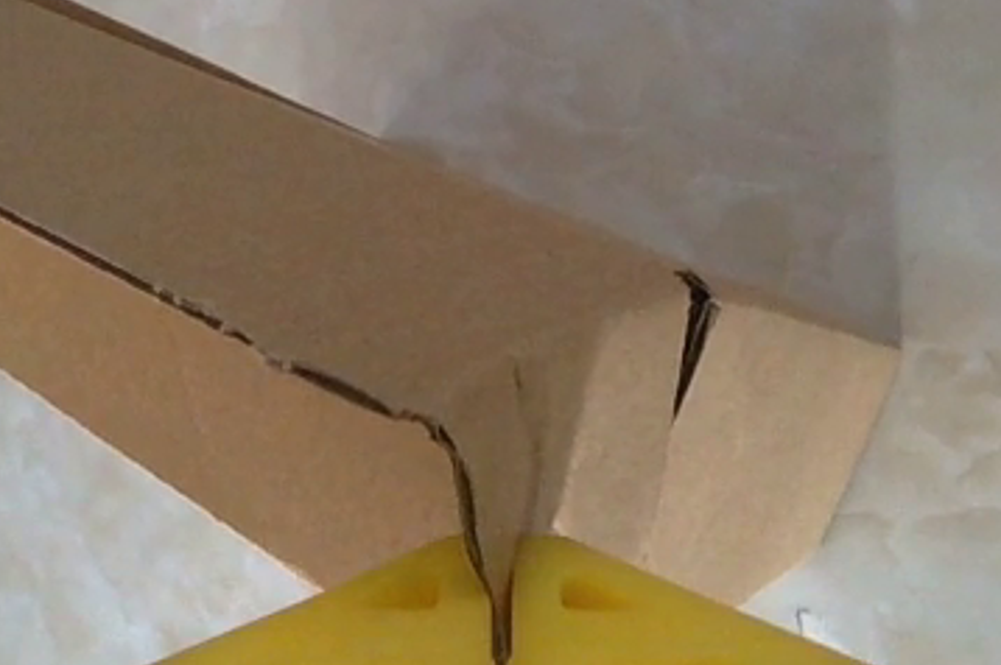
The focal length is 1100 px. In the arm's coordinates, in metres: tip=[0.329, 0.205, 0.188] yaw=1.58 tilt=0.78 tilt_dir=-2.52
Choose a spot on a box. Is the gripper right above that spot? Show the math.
Box: pixel (364, 350)
Spot straight below the gripper: (698, 518)
Offset right in the picture ≈ -0.003 m
Offset up in the picture ≈ 0.021 m
Picture right, in the arm's axes = (cos(yaw), sin(yaw)) = (cos(1.58), sin(1.58)) = (-0.009, 1.000)
Picture up, in the arm's axes = (-sin(yaw), cos(yaw)) = (-1.000, -0.009)
Move = offset right × picture right + offset up × picture up = -0.003 × (-0.009, 1.000) + 0.021 × (-1.000, -0.009) = (-0.021, -0.003) m
Target = tip + move = (0.329, 0.205) + (-0.021, -0.003) = (0.308, 0.202) m
Length of the move = √((-0.021)² + (-0.003)²) = 0.021 m
Lined up (within 0.02 m)? 0.021 ≥ 0.02, so no
